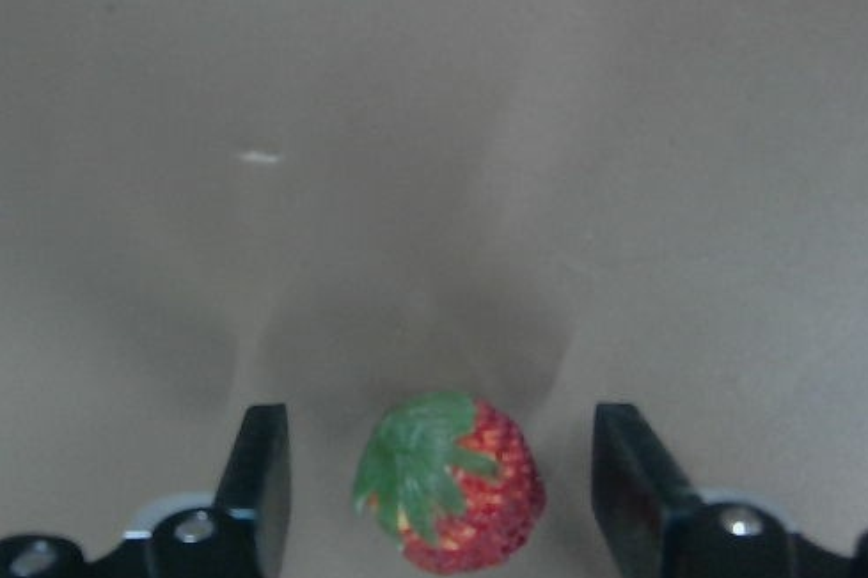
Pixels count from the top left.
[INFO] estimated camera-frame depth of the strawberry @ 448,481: 14 cm.
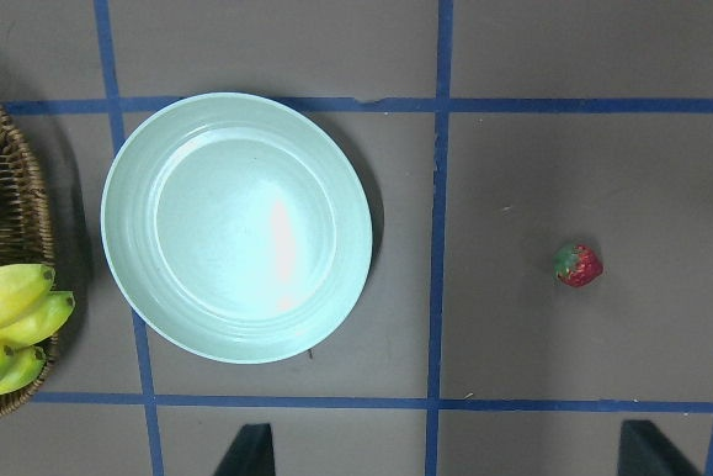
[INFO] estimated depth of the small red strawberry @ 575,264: 42 cm.
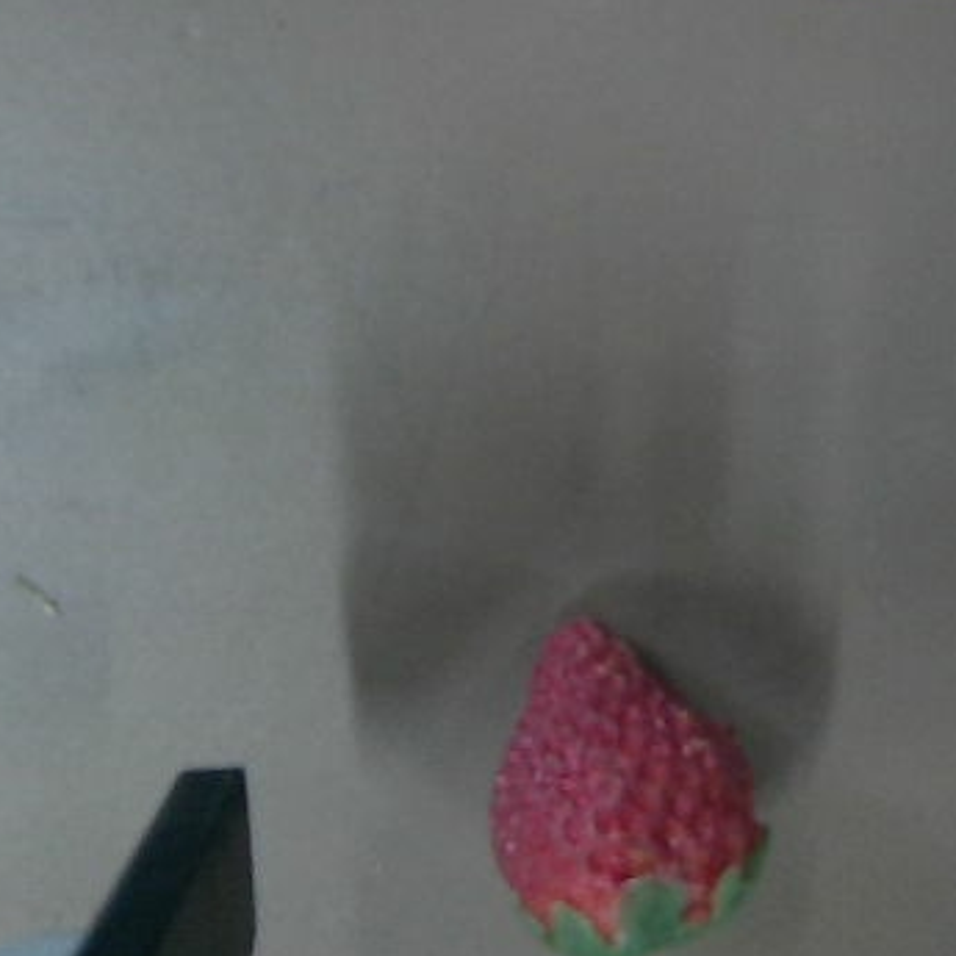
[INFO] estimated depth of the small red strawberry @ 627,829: 14 cm.
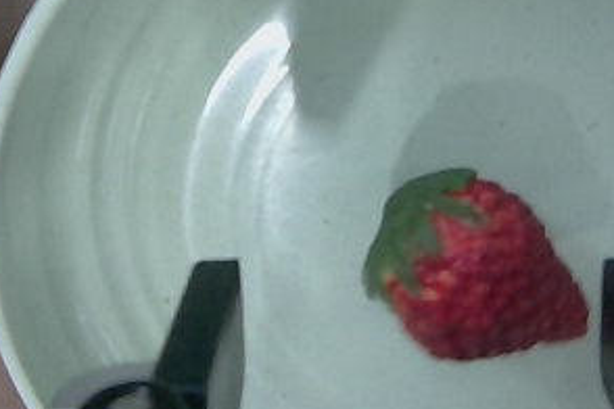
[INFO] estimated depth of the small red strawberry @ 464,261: 17 cm.
